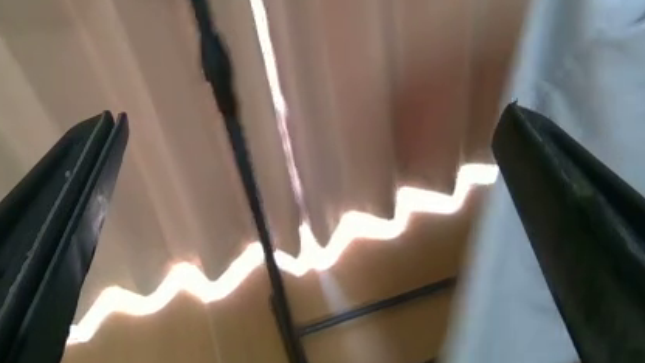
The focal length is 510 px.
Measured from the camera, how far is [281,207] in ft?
3.796

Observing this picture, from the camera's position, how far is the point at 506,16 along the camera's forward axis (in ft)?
3.248

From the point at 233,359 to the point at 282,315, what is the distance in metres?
0.289

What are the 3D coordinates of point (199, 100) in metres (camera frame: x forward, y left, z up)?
(0.916, 0.231, 0.152)

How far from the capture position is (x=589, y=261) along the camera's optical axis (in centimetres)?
10.4

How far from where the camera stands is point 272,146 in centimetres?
102.3

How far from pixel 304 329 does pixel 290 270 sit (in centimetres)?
15.8

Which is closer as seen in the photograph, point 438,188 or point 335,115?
point 335,115

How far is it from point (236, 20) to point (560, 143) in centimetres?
75.2

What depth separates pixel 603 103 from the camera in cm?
37.3

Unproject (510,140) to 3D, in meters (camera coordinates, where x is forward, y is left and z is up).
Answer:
(0.137, -0.048, 0.011)

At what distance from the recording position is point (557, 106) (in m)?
0.381

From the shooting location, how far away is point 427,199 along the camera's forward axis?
4.371 ft

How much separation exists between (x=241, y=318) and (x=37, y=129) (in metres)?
0.639

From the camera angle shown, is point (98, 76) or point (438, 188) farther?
point (438, 188)

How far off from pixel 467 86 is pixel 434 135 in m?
0.134

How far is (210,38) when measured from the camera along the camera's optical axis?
481mm

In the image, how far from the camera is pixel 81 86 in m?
0.812

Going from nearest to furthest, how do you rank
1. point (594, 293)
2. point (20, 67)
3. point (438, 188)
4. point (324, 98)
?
point (594, 293)
point (20, 67)
point (324, 98)
point (438, 188)

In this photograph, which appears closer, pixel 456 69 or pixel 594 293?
pixel 594 293

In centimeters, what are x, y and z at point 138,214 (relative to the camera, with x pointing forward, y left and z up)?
(108.2, 40.4, -7.2)

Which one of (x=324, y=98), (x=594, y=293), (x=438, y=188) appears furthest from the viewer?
(x=438, y=188)

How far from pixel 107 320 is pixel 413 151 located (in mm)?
850
